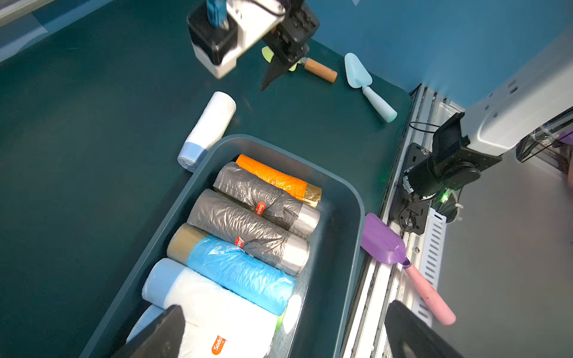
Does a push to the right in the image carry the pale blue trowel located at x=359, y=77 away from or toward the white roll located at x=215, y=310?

away from

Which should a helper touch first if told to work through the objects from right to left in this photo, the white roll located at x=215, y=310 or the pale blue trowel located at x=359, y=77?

the pale blue trowel

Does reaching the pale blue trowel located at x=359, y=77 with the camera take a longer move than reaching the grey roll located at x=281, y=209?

yes

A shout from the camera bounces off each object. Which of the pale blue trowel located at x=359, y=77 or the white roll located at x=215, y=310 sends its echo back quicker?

the white roll

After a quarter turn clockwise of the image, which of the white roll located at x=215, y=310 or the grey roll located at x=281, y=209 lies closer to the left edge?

the white roll

